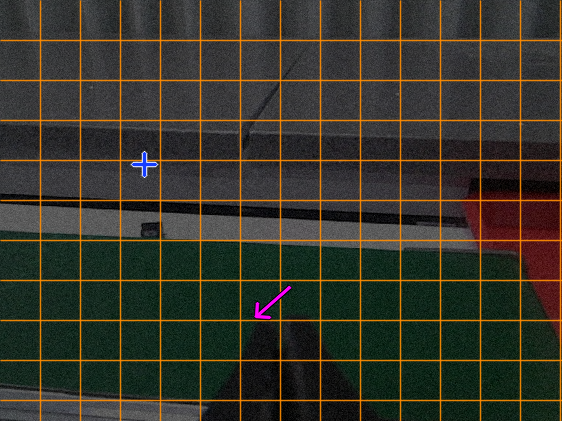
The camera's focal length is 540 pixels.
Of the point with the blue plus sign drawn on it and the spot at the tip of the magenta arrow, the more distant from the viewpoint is the point with the blue plus sign drawn on it.
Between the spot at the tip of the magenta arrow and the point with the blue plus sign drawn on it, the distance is 30.0 cm.
